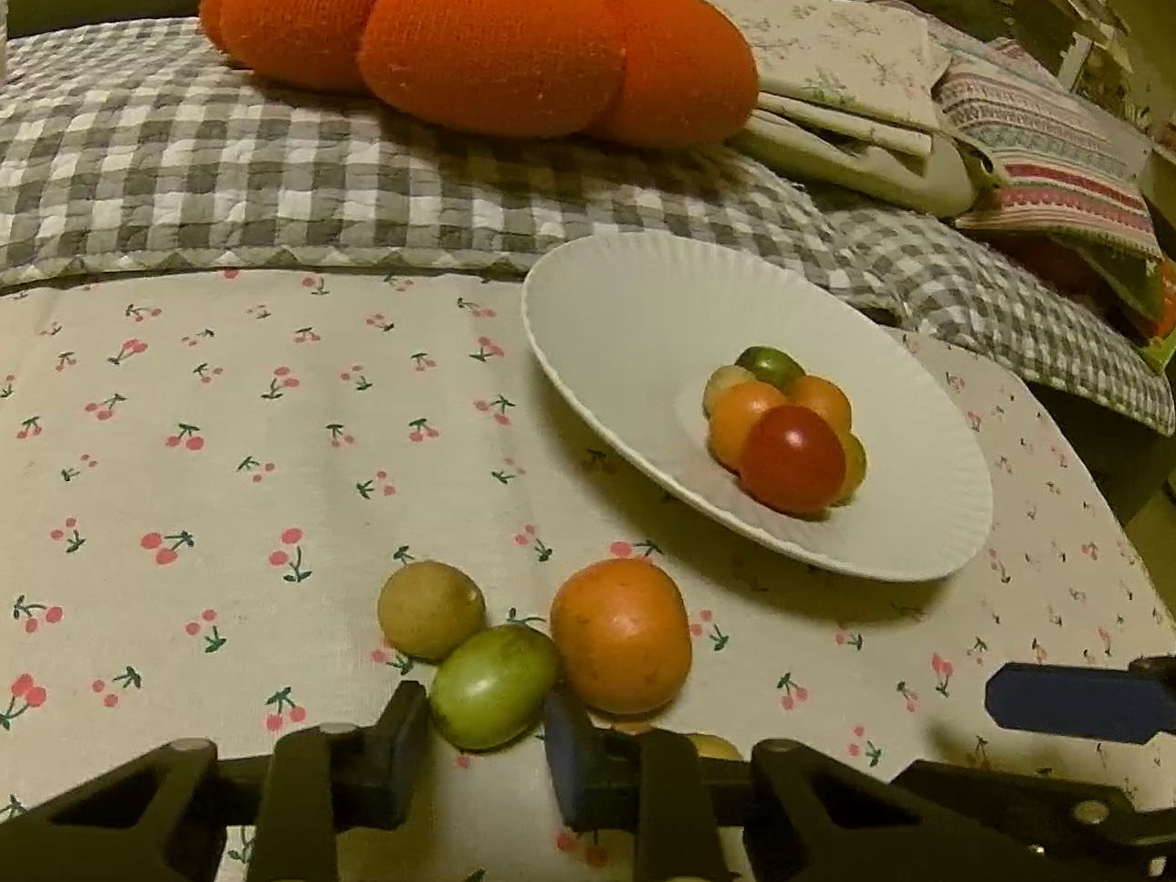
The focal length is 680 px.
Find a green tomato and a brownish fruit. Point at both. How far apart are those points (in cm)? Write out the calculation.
Green tomato: at (491, 686), depth ≈ 15.9 cm
Brownish fruit: at (431, 610), depth ≈ 17.1 cm
Offset across the image ≈ 2.3 cm
Depth offset = 17.1 - 15.9 = 1.2 cm
Total distance = sqrt(offset across the image^2 + depth offset^2) = sqrt(2.3^2 + 1.2^2) = 2.6 cm
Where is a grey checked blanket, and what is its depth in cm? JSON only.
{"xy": [131, 170], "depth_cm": 25.9}
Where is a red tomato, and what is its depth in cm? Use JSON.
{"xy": [792, 457], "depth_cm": 20.5}
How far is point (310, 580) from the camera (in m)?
0.192
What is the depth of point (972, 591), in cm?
24.2
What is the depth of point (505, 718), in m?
0.159
